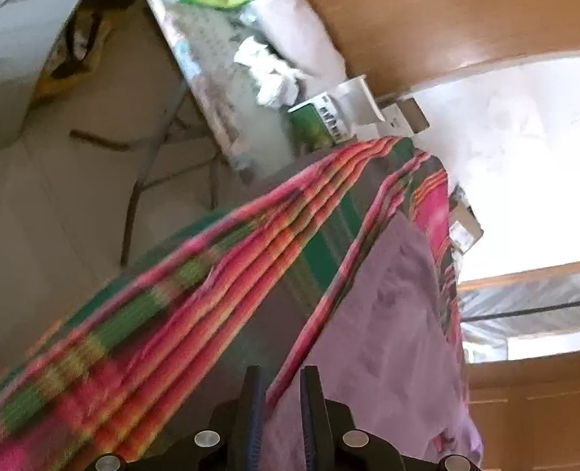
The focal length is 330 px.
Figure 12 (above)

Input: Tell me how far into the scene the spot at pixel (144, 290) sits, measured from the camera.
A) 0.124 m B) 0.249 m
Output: A
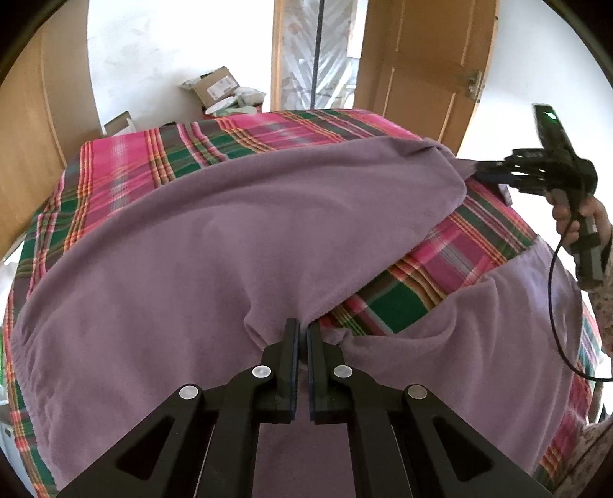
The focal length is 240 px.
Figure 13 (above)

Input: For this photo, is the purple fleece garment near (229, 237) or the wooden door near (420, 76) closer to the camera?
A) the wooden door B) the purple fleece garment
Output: B
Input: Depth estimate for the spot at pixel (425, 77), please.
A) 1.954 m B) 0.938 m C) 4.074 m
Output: B
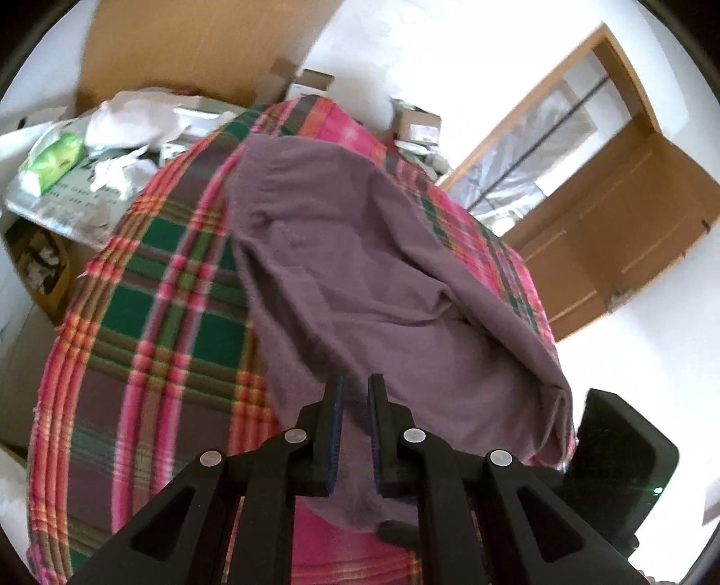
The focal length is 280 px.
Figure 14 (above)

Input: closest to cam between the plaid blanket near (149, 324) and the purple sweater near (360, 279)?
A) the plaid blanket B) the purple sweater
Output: A
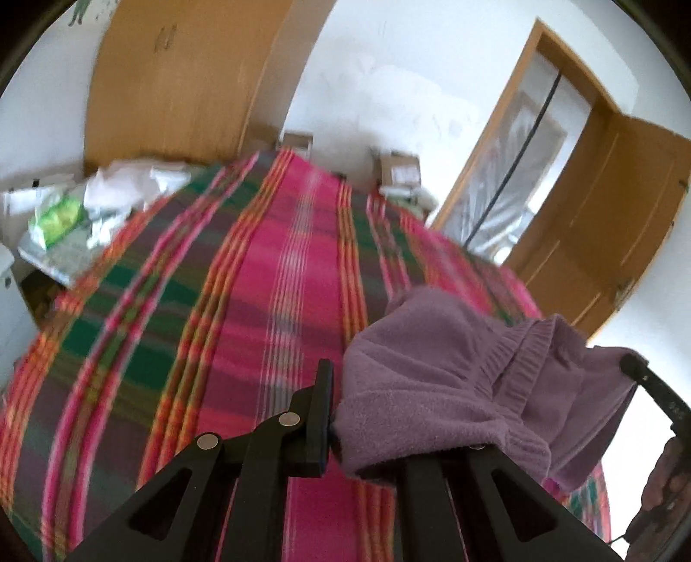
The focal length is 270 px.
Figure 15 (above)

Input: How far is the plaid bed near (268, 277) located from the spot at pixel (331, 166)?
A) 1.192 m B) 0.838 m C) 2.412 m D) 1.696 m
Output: A
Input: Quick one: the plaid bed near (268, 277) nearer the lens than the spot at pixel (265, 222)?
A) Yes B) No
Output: A
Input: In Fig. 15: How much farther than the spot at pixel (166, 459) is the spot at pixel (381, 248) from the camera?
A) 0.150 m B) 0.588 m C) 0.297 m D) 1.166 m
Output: C
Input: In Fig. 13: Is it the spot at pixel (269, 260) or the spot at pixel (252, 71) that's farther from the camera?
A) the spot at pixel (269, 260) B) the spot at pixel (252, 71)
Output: B
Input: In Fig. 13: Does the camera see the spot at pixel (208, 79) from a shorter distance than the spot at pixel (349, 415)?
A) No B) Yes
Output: A
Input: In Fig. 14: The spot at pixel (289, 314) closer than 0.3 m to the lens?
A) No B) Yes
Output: B
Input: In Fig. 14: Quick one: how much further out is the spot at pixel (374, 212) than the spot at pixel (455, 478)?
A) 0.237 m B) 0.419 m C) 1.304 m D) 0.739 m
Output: A
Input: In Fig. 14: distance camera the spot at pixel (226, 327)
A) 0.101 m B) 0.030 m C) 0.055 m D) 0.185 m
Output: D
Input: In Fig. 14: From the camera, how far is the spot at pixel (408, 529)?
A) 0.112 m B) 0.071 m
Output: A
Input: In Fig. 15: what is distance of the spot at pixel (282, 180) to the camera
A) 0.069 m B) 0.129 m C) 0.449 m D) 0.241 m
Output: C
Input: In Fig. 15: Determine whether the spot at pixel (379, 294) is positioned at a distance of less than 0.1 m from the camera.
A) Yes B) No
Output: B
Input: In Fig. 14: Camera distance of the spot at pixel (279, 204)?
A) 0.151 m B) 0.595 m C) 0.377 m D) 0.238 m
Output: D
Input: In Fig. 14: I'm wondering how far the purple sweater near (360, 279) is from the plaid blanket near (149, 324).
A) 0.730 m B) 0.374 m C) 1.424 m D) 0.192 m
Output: D
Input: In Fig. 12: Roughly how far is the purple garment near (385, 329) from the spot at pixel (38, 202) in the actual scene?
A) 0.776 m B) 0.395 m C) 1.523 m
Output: A
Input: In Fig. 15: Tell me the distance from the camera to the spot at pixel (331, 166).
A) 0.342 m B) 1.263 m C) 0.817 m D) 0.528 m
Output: B
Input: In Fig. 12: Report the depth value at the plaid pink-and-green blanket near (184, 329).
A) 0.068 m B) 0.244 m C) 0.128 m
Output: C
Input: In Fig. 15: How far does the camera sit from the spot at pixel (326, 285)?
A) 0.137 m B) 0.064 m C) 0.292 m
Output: C
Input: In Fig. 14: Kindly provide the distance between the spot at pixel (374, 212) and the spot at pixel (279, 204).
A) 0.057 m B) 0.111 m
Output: B
